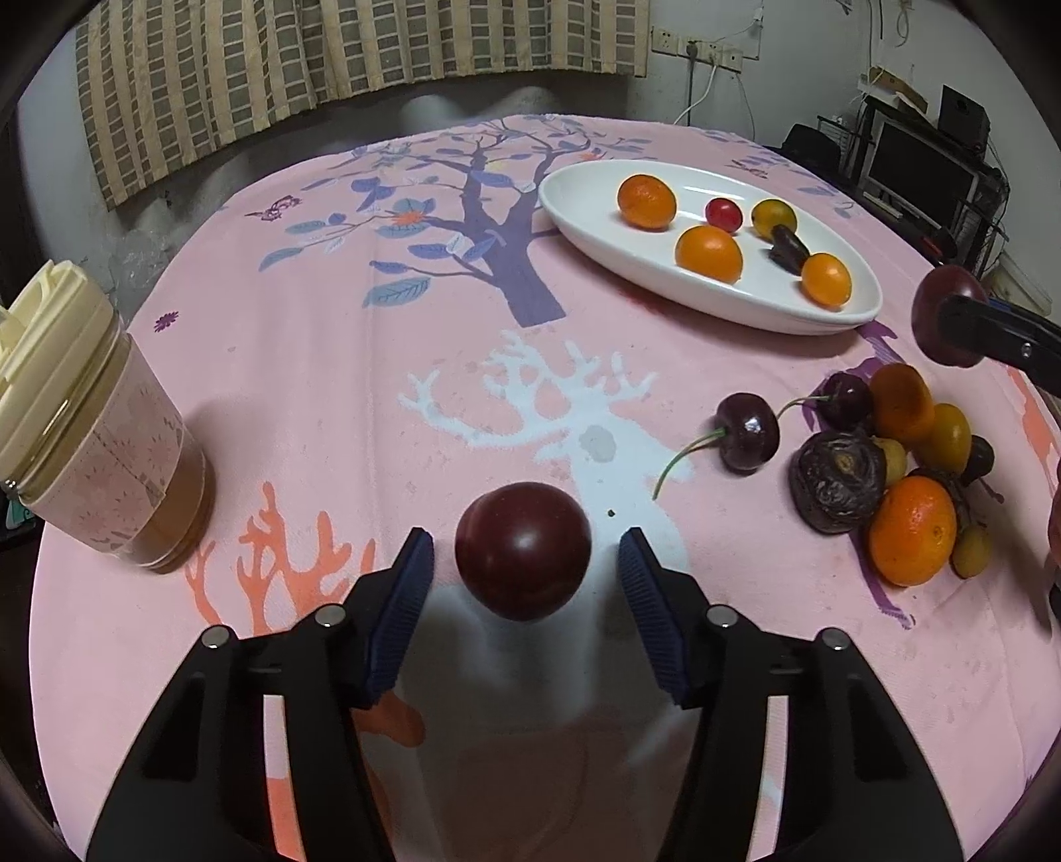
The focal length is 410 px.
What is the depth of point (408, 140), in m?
0.454
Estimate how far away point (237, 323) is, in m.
0.208
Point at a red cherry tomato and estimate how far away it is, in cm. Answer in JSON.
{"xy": [723, 213], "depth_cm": 24.8}
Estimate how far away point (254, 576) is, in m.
0.119
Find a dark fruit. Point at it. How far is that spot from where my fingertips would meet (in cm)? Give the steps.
Where the fingertips would meet: pixel (523, 543), depth ≈ 13.1 cm
Dark fruit: pixel (524, 534), depth ≈ 9.8 cm
Forward = object depth − fingertip depth = 9.8 − 13.1 = -3.3 cm
Right of the fingertips ≈ 0.0 cm
Down from the fingertips ≈ -1.1 cm
Total distance = √(forward² + right² + down²) = √((-3.3)² + 0.0² + (-1.1)²) = 3.5 cm
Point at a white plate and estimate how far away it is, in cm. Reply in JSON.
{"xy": [583, 207], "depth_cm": 26.4}
